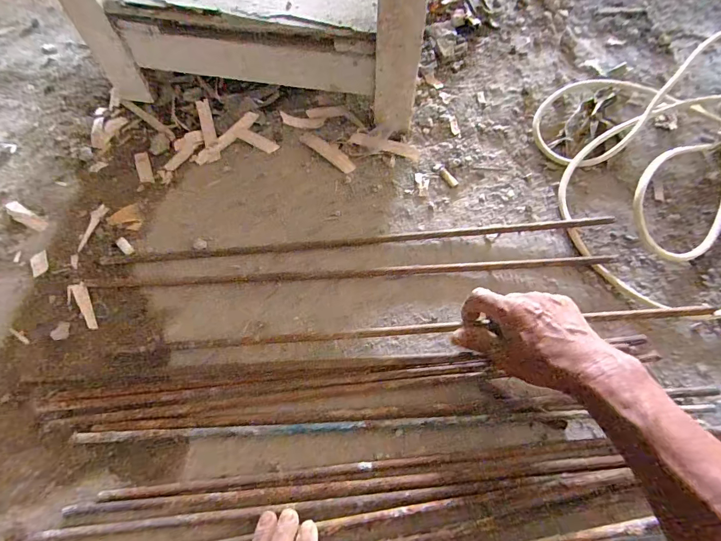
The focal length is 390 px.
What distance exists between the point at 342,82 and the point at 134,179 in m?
0.325

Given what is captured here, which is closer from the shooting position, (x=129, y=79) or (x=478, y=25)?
(x=129, y=79)

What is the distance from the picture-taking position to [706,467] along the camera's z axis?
264 mm

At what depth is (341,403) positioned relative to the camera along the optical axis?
16.11 inches

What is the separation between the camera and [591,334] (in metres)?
0.348

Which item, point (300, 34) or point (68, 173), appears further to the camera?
point (68, 173)

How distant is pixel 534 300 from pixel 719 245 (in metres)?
0.321

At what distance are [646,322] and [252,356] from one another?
1.501 feet

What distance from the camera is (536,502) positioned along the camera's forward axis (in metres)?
0.373

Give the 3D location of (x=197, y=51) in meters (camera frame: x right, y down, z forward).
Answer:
(-0.233, -0.313, 0.560)

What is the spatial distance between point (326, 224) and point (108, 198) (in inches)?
12.16

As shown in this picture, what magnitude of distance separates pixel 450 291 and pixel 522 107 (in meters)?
0.336

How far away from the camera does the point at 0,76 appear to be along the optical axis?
0.645m

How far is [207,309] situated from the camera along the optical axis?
1.519 ft

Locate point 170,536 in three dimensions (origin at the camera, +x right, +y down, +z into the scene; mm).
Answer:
(-177, 248, 365)

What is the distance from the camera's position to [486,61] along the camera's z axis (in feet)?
2.106

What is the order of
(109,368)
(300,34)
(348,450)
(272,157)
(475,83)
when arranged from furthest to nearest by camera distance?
(475,83), (272,157), (300,34), (109,368), (348,450)

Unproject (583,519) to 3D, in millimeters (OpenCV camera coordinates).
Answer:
(207, 232, 364)

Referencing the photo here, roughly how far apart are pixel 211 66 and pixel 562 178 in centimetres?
53.0

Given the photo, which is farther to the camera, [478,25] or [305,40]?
[478,25]

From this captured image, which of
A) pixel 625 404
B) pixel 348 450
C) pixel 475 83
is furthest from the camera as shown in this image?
pixel 475 83

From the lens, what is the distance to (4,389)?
43.4cm

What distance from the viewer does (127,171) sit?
22.18 inches
